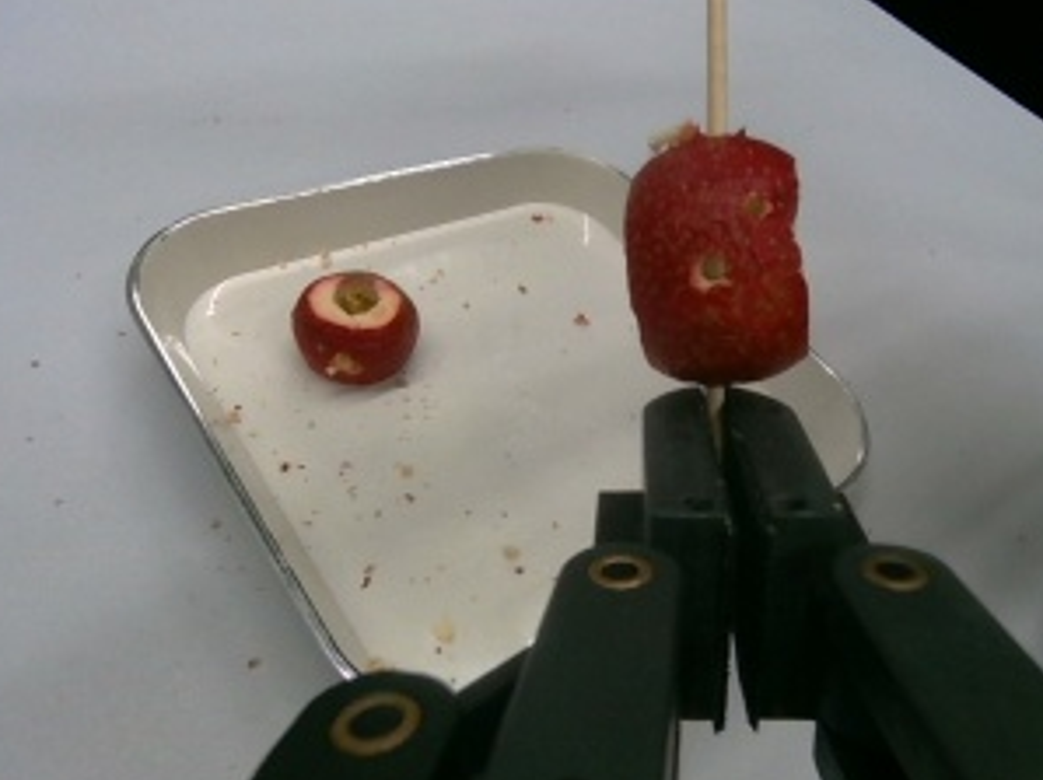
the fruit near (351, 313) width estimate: 0.028 m
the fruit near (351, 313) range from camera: 0.189 m
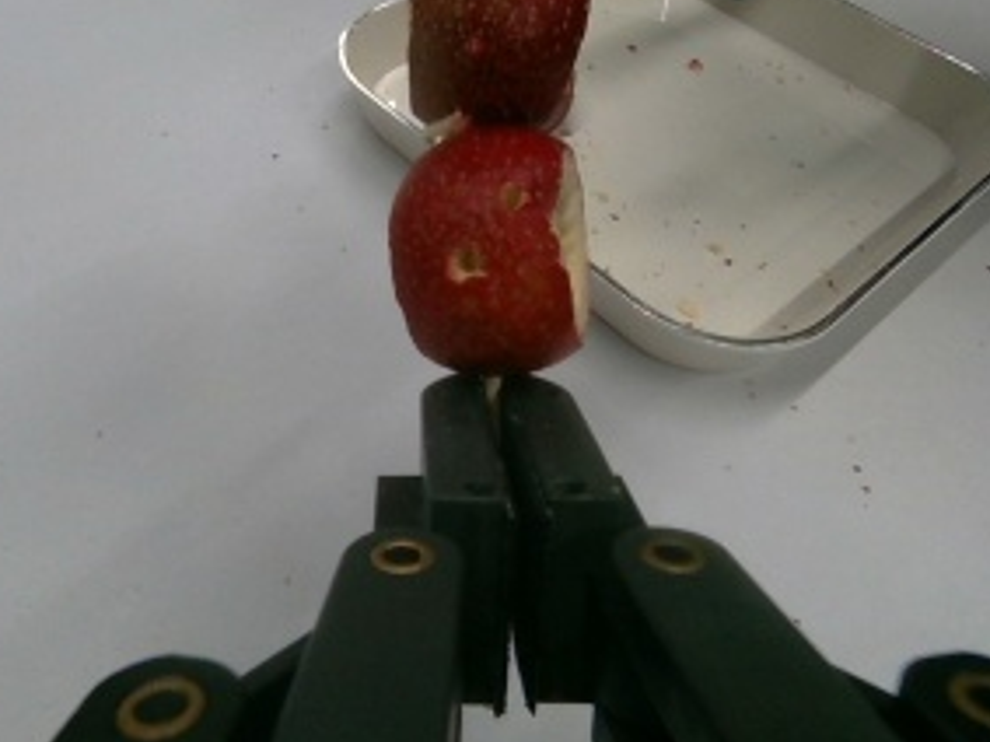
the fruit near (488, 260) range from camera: 0.087 m
